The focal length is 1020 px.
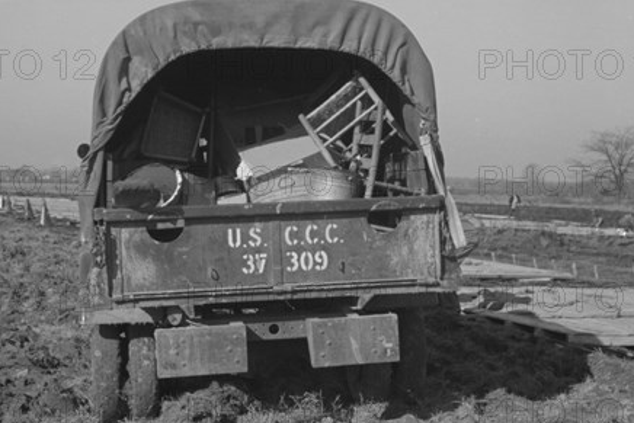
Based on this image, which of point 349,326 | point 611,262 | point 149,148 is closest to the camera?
point 349,326

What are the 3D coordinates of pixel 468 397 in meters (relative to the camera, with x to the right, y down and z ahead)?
(1.15, 1.41, 7.71)

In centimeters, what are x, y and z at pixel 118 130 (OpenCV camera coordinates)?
(-154, -63, 795)

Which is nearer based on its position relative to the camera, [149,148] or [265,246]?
[265,246]

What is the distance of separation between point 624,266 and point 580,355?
1325 centimetres

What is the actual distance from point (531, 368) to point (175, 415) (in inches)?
135

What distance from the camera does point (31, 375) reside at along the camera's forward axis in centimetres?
868

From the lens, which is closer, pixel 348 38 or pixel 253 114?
pixel 348 38

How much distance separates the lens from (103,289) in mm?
6842

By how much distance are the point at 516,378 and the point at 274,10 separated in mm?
3619

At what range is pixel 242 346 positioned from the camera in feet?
22.0

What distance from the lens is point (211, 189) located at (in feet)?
27.5

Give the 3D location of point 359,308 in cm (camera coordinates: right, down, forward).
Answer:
(30, 68, 715)

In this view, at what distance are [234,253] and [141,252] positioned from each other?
625mm

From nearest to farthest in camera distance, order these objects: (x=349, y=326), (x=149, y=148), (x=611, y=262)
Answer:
1. (x=349, y=326)
2. (x=149, y=148)
3. (x=611, y=262)

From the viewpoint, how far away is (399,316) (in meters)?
7.68

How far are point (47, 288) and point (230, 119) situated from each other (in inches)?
256

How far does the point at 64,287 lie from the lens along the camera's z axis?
48.3ft

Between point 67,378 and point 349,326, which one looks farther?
point 67,378

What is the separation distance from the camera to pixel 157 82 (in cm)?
828

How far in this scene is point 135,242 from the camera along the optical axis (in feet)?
22.6

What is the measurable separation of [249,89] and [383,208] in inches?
109

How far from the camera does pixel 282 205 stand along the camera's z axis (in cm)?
694
